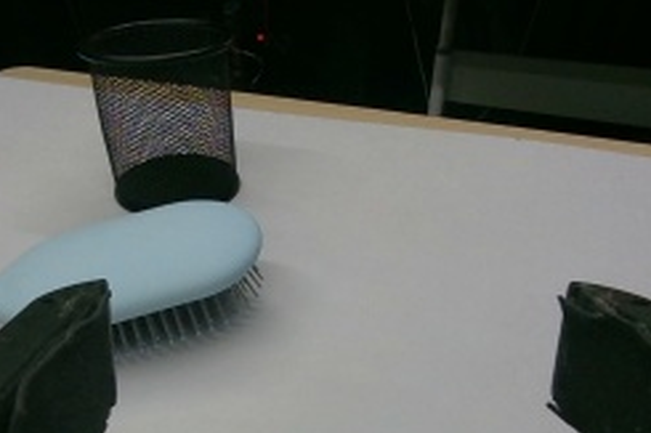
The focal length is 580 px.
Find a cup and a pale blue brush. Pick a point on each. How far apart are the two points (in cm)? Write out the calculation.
Cup: at (158, 59), depth ≈ 29.9 cm
Pale blue brush: at (174, 253), depth ≈ 24.8 cm
Offset across the image ≈ 10.4 cm
Depth offset = 29.9 - 24.8 = 5.1 cm
Total distance = √(offset across the image² + depth offset²) = √(10.4² + 5.1²) = 11.6 cm
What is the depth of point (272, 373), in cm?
24.9
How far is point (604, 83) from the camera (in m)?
1.511
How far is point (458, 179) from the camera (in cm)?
39.6
